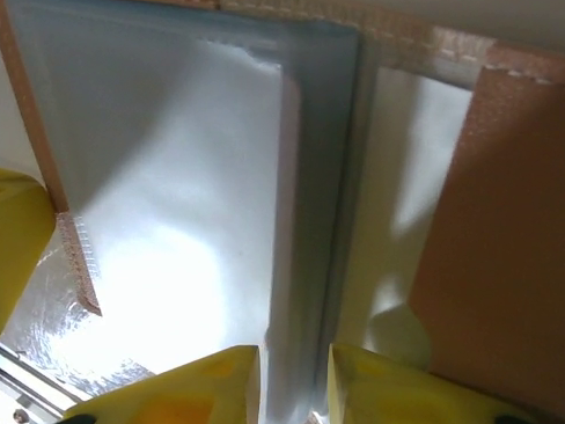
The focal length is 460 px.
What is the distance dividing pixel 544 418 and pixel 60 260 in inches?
5.70

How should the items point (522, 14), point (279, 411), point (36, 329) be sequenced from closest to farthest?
point (522, 14), point (279, 411), point (36, 329)

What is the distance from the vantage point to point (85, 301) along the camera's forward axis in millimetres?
160

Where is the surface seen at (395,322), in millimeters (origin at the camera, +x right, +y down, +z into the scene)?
(20, 19, 80)

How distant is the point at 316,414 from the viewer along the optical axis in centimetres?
12.1

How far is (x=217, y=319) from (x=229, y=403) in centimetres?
3.0

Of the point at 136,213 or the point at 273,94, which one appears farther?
the point at 136,213

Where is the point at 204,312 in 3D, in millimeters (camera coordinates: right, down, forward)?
(-17, 21, 98)

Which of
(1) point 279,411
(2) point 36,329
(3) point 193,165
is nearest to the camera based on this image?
(3) point 193,165

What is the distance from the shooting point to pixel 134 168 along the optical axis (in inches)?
3.38

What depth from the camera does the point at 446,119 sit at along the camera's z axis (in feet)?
0.20

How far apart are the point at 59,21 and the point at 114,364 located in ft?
0.46

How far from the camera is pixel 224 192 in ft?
0.25

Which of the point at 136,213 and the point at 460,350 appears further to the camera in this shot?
the point at 136,213

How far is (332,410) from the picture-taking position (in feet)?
0.28

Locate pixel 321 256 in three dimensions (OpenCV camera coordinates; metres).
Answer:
(0.007, 0.008, 0.080)

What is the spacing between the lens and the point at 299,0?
67mm

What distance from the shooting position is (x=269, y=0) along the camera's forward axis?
6.9 centimetres

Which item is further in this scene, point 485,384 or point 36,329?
point 36,329

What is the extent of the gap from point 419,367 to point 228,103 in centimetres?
5.5

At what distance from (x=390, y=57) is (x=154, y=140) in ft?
0.14

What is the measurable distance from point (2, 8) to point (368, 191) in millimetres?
81

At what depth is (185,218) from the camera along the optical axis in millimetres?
85
